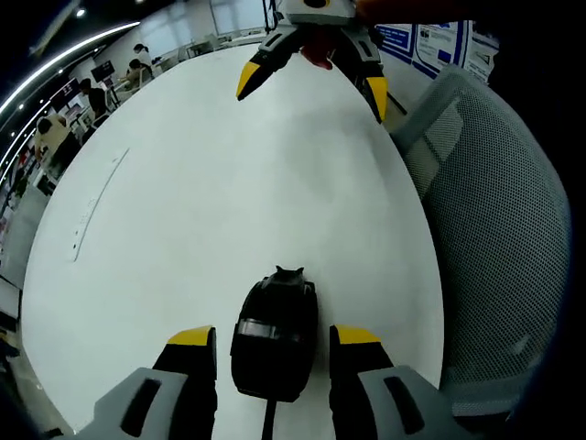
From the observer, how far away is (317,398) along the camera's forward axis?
130mm

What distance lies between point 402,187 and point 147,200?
38.3 cm

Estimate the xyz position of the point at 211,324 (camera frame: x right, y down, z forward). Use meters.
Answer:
(-0.074, 0.091, 0.171)

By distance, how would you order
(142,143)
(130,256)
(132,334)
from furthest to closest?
(142,143)
(130,256)
(132,334)

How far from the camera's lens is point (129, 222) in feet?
0.804

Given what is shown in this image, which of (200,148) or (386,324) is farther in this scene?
(200,148)

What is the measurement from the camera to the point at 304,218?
0.214 m

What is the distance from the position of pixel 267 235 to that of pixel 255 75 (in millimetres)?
188

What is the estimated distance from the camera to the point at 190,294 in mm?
186

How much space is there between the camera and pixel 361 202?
216 mm

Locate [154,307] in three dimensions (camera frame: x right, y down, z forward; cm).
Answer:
(-15.4, 8.8, 18.1)

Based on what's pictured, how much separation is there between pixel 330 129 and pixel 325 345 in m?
0.306

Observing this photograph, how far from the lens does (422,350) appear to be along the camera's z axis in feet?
0.438

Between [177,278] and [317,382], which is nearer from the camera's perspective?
[317,382]

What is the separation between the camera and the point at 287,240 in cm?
20.4

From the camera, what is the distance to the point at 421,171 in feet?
0.828

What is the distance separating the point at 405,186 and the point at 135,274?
0.384 m
